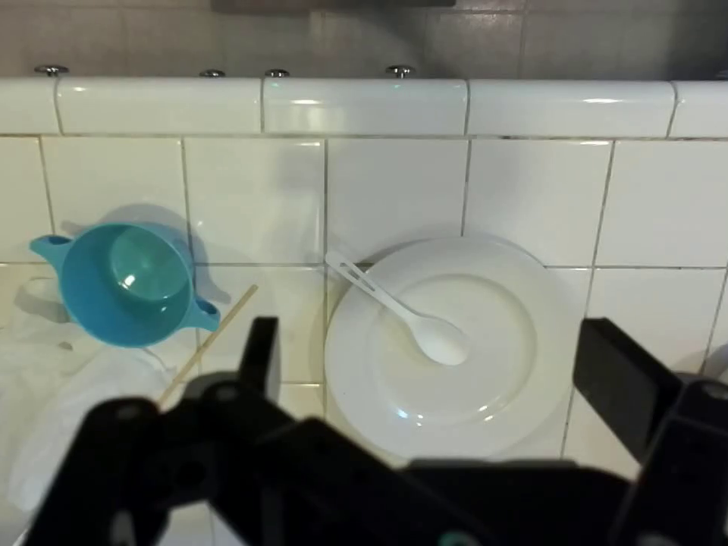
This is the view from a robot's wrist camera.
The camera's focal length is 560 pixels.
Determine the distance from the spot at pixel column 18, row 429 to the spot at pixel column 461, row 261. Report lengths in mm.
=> I get 435 mm.
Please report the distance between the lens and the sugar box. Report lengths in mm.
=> I can't find the sugar box in this picture.
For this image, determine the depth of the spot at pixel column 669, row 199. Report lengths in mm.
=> Somewhere near 462 mm.
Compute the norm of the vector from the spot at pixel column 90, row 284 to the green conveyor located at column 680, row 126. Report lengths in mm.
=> I can't find the green conveyor in this picture.
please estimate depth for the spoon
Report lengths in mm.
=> The spoon sits about 484 mm away.
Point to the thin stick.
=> column 230, row 317
